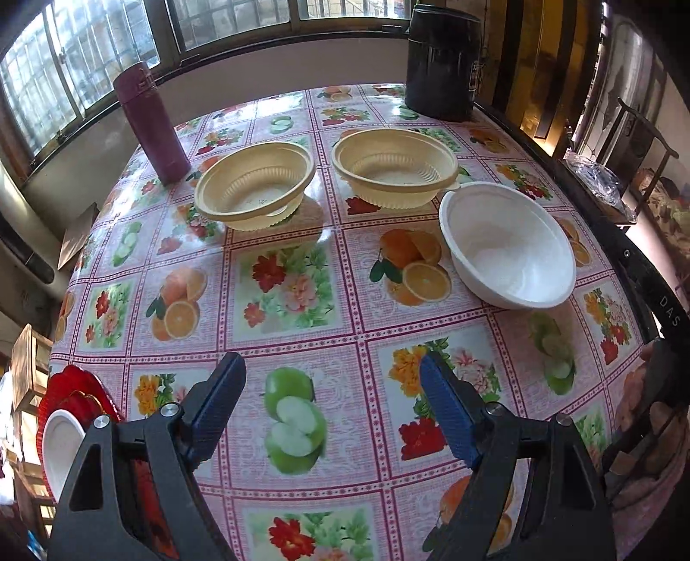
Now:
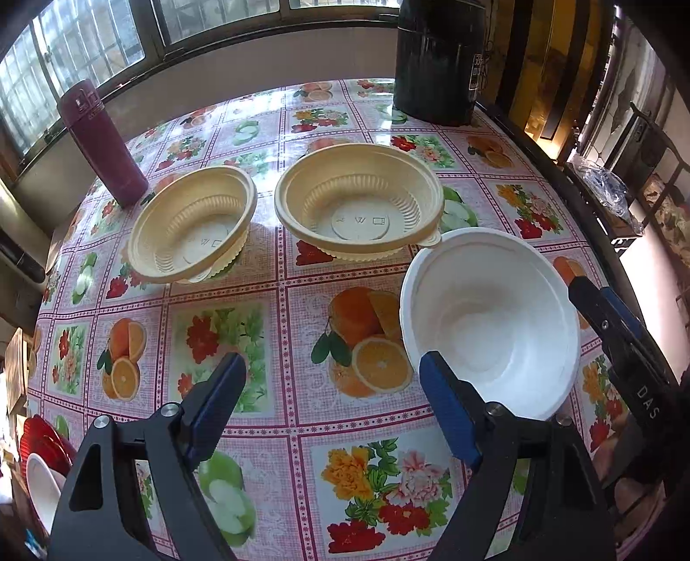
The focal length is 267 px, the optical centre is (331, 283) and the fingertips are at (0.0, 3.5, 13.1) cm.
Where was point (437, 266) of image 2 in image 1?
[458, 207]
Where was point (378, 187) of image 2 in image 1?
[404, 163]
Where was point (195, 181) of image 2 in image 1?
[249, 154]
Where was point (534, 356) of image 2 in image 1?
[540, 279]
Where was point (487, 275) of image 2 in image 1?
[496, 219]
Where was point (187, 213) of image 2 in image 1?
[242, 181]
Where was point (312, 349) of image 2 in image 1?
[370, 271]
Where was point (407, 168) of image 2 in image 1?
[427, 146]
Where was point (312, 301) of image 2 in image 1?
[365, 238]
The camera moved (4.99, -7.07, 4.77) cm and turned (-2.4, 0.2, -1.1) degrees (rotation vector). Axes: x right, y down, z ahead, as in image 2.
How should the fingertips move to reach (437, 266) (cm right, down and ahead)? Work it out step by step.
Match in image 1: (458, 207)
Lens distortion: too large to triangulate
Depth ~ 18.1 cm
Right of the camera ~ 7.5 cm
Down from the camera ~ -1.2 cm
From the fingertips = (right, down, depth) - fingertips = (7.5, -1.2, 18.1) - (0.0, 3.5, 13.1) = (7.5, -4.7, 5.0) cm
Is that point where the fingertips would close? no
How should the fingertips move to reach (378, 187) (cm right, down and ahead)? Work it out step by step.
Match in image 1: (404, 163)
Lens distortion: too large to triangulate
Depth ~ 26.5 cm
Right of the camera ~ 4.9 cm
Down from the camera ~ -10.0 cm
From the fingertips = (right, down, depth) - fingertips = (4.9, -10.0, 26.5) - (0.0, 3.5, 13.1) = (4.9, -13.5, 13.4) cm
Is that point where the fingertips would close? no
